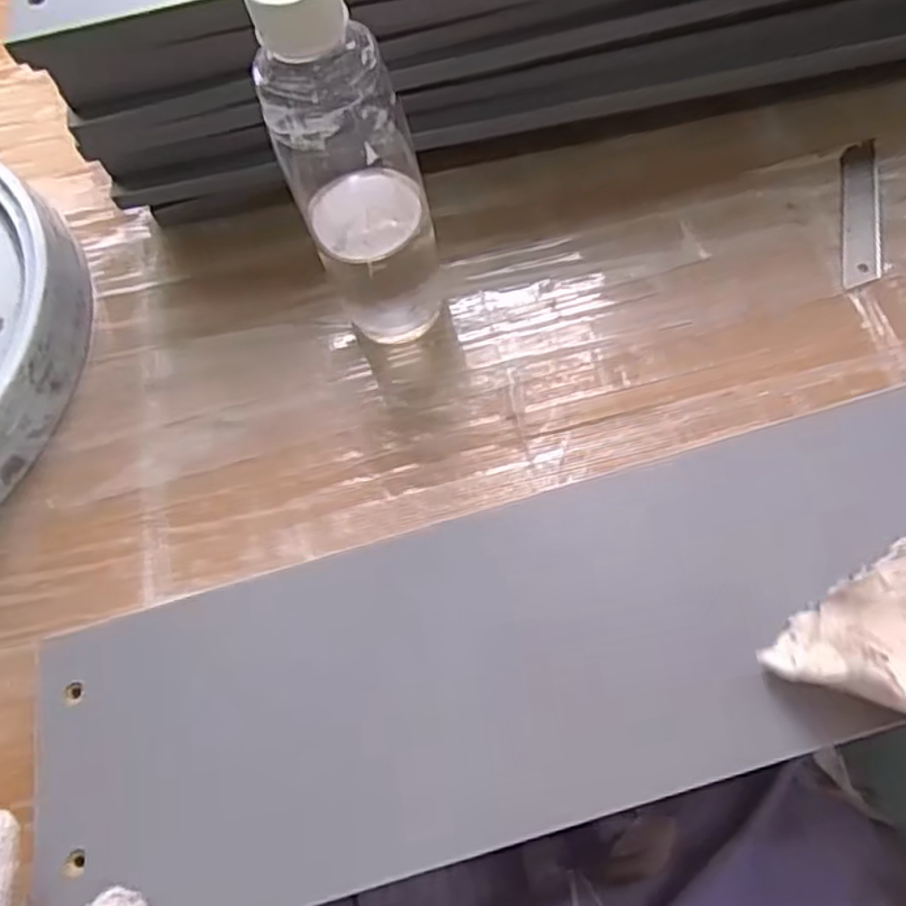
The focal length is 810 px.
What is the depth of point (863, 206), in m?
0.431
